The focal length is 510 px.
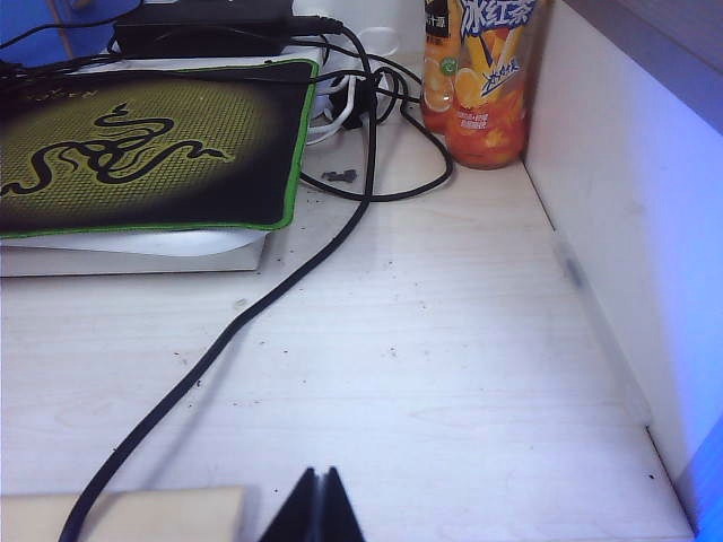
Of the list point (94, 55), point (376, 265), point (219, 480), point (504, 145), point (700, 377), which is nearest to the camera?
point (700, 377)

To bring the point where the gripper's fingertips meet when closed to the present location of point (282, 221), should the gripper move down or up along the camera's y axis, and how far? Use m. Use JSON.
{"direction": "up", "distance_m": 0.063}

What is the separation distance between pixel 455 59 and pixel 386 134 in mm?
96

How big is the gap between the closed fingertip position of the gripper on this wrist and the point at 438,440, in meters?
0.154

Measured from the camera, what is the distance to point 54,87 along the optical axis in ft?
1.434

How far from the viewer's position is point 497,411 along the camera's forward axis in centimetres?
24.9

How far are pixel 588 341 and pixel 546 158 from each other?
6.22 inches

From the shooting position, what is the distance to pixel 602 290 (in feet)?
0.958

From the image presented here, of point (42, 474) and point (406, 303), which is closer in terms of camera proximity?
point (42, 474)

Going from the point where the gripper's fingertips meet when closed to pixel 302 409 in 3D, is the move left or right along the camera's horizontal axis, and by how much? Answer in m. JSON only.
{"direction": "left", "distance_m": 0.024}

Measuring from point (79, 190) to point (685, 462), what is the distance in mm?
340

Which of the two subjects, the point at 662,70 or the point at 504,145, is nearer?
the point at 662,70

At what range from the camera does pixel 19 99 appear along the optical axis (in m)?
0.419

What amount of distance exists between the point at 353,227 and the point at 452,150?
13.3 centimetres

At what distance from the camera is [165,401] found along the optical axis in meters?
0.254

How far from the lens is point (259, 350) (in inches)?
11.13

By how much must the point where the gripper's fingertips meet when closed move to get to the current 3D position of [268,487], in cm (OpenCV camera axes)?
(-3.4, 5.7, 12.7)

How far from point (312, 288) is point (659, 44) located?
0.220 metres

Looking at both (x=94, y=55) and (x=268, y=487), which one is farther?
(x=94, y=55)

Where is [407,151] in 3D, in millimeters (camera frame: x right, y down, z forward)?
(35, -105, 459)

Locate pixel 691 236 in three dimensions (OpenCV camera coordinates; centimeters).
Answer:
(13.1, -1.3, 20.9)

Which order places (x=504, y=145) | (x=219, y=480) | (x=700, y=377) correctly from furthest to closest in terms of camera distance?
1. (x=504, y=145)
2. (x=219, y=480)
3. (x=700, y=377)

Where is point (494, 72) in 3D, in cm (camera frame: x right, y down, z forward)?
(9.4, -14.6, 38.4)

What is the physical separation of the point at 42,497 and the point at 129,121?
0.860 ft

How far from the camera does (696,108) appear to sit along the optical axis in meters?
0.204

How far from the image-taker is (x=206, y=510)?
205 millimetres

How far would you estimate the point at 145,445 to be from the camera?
0.241 m
